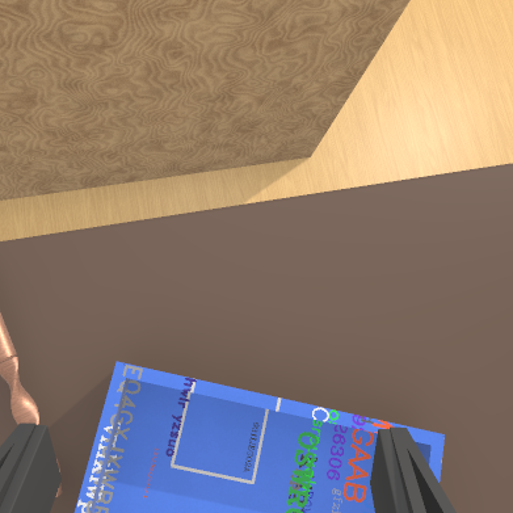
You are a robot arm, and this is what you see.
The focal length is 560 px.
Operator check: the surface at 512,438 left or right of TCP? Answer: right
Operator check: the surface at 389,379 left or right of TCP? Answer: right
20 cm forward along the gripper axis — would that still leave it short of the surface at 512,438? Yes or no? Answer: no
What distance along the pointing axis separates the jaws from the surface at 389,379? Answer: roughly 111 mm
